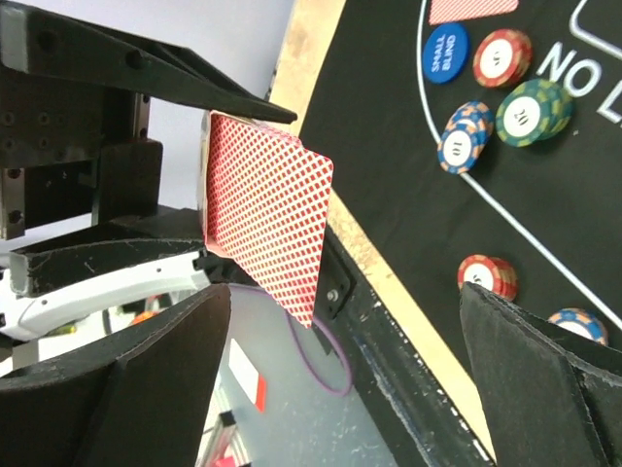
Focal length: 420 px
Out of the spot at (488, 243) and the spot at (175, 58), which is closer in? Reply in plain English.

Going with the spot at (175, 58).

Along the viewing direction, how far away is the spot at (564, 218)? Give it in metres. Roughly is fine. Reply in plain English.

It's roughly 0.28 m from the lens.

depth from camera for the spot at (264, 133)
Give it in metres. Roughly is fine. Reply in plain English.

Its depth is about 0.17 m.

How far away does the spot at (498, 194) sit from the point where this was shot? Give it in metres. Roughly is fine. Reply in plain English.

Close to 0.32 m.

Between the spot at (488, 243) and the spot at (264, 133), how far is it? Give it in metres. Roughly is fine. Reply in plain English.

They're about 0.23 m apart.

